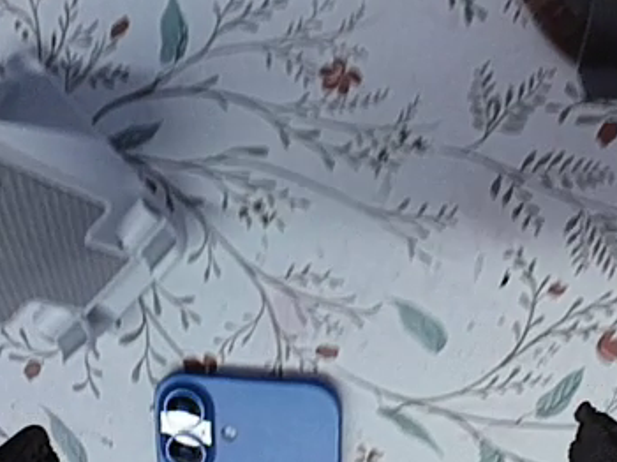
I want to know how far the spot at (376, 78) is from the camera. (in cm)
roughly 21.0 cm
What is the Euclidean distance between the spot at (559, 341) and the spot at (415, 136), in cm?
roughly 9.3 cm
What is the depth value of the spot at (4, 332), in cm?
roughly 23.6 cm
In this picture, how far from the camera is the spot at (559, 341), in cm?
roughly 20.7 cm
